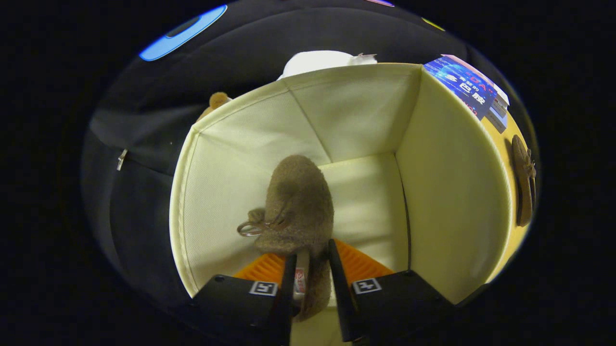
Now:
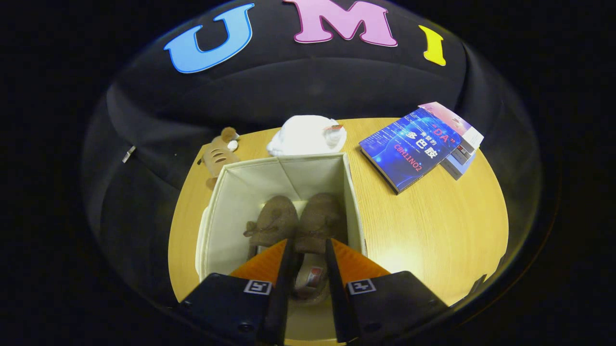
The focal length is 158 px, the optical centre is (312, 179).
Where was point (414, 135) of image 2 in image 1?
[454, 78]
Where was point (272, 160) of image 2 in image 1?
[274, 88]
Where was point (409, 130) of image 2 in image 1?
[446, 73]
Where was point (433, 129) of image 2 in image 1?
[469, 76]
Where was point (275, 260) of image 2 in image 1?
on the gripper
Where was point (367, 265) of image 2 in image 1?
on the gripper
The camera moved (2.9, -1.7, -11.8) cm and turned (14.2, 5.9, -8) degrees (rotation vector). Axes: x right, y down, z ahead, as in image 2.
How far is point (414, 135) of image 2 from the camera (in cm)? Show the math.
Same point in image 1: (454, 78)
Lens distortion: too large to triangulate
Estimated depth: about 33.4 cm
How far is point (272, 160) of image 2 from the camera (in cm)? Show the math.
Same point in image 1: (274, 88)
Lens distortion: too large to triangulate
Estimated depth: about 21.6 cm
